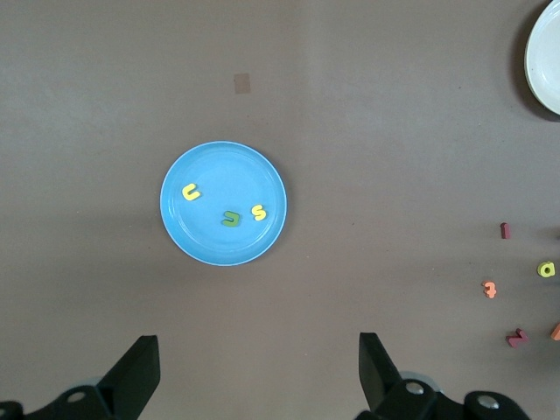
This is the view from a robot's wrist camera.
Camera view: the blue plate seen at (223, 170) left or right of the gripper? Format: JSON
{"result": "left"}
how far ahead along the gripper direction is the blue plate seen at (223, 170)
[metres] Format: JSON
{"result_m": 0.387}
